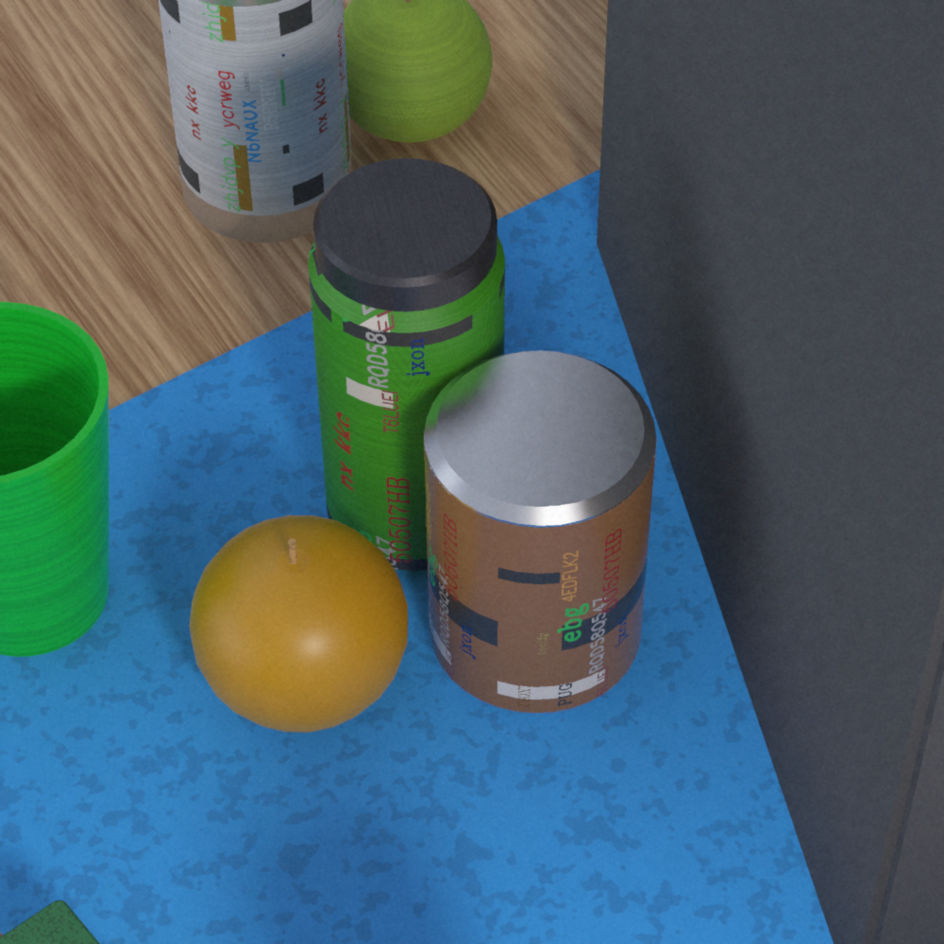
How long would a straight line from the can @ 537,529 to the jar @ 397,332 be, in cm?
8 cm
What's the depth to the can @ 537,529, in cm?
78 cm
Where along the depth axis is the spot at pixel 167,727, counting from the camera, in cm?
86 cm
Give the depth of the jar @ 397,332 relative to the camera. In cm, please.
80 cm
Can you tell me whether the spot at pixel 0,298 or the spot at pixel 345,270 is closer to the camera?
The spot at pixel 345,270
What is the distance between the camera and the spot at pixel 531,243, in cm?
101 cm
